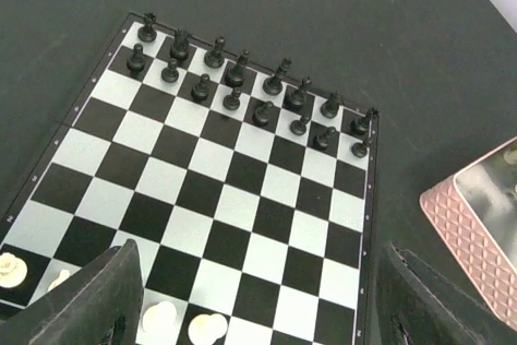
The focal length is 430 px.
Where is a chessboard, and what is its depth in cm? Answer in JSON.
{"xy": [240, 190], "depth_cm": 34.7}
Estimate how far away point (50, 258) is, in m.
0.276
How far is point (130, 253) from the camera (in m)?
0.088
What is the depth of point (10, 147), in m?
0.320
